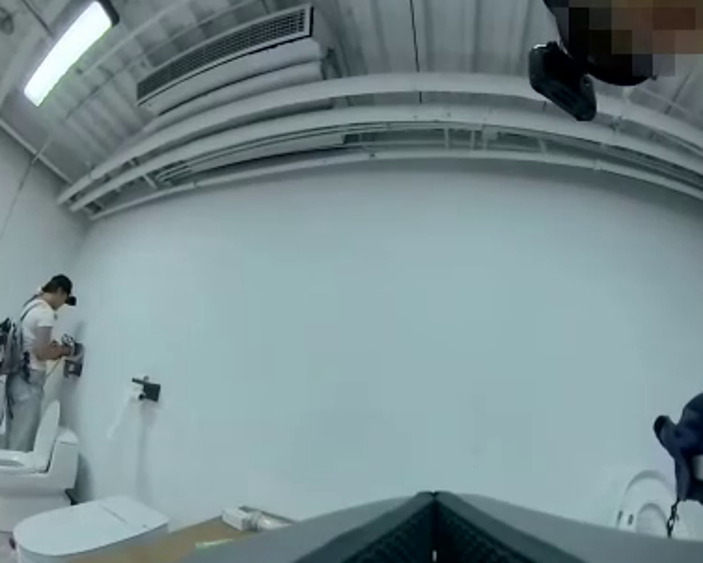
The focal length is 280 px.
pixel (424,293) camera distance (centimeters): 120
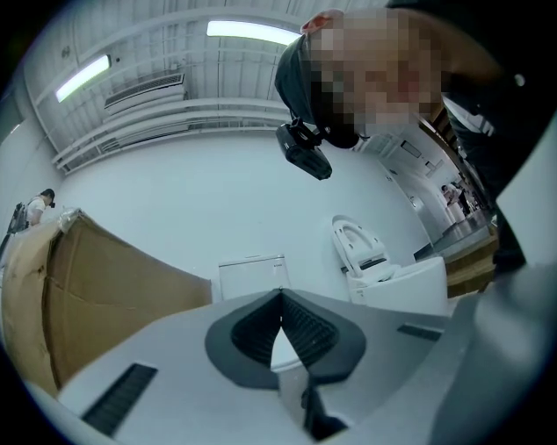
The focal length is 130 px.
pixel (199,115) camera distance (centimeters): 124
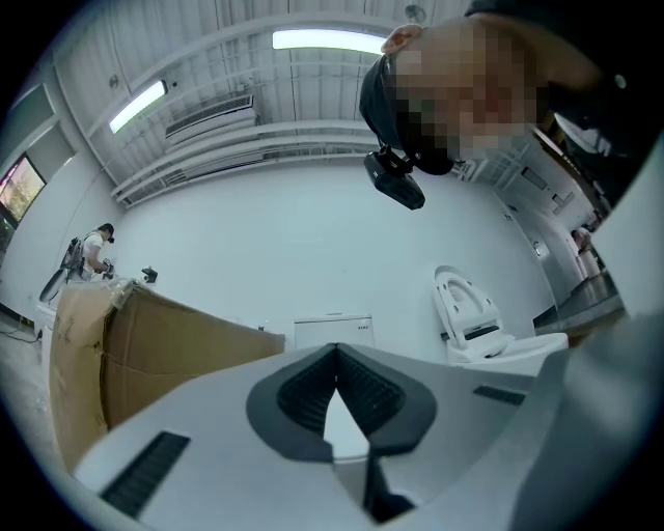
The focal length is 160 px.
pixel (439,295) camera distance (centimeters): 83
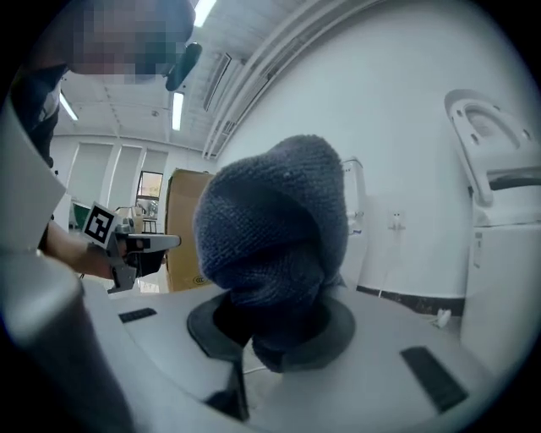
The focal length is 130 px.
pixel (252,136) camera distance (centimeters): 174
